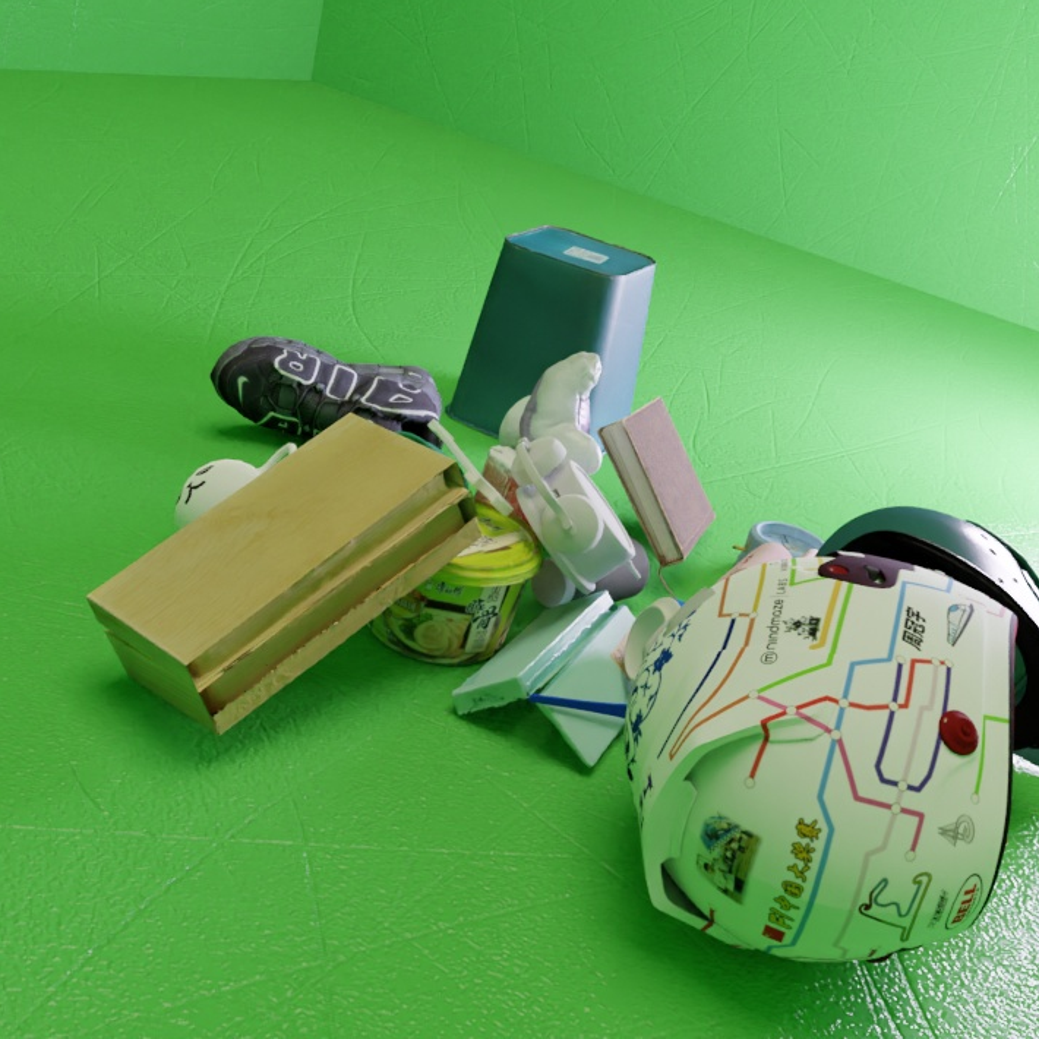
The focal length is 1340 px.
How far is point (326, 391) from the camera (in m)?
1.318
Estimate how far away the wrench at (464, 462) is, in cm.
119.1
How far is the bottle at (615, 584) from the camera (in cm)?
120.5
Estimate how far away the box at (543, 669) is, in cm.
106.1
